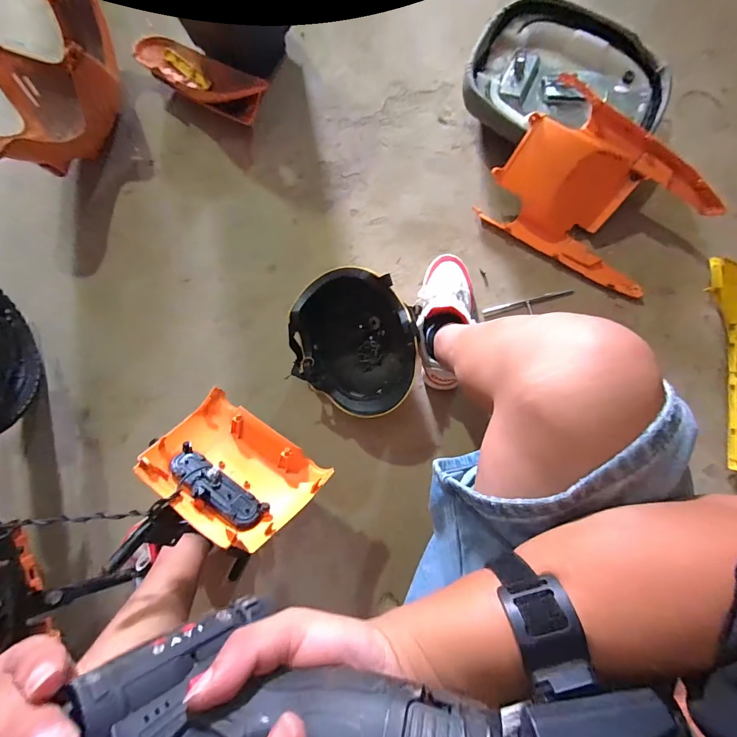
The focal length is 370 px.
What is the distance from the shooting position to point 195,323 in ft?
2.643

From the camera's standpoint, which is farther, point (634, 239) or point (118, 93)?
point (118, 93)

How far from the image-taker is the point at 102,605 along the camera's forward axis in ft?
2.657

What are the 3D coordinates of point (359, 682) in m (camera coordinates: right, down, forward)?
(-0.004, 0.152, 0.178)

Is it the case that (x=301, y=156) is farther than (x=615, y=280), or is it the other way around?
(x=301, y=156)

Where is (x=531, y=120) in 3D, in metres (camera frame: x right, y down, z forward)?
(0.301, -0.459, 0.679)

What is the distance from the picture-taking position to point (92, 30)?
0.832 meters

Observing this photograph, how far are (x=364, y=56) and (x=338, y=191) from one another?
0.329 meters

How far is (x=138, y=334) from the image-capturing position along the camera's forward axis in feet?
2.650

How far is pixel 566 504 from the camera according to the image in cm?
24.7

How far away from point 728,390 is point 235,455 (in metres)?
0.903

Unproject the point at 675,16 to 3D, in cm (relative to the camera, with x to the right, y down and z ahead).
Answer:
(68.0, -78.1, 81.5)

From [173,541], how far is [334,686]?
468 mm

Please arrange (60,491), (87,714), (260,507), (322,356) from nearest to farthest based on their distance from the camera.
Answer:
1. (87,714)
2. (260,507)
3. (322,356)
4. (60,491)

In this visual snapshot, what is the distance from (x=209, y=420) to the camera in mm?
608

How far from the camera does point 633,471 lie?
23.6cm

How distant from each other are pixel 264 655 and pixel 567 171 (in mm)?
831

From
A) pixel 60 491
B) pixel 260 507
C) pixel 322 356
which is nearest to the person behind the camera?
pixel 260 507

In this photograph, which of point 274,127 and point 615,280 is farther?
point 274,127

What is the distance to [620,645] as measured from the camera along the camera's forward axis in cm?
19.9

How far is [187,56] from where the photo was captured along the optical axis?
84.2 centimetres

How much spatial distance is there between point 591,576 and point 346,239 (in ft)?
2.386

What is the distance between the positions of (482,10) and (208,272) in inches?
35.42
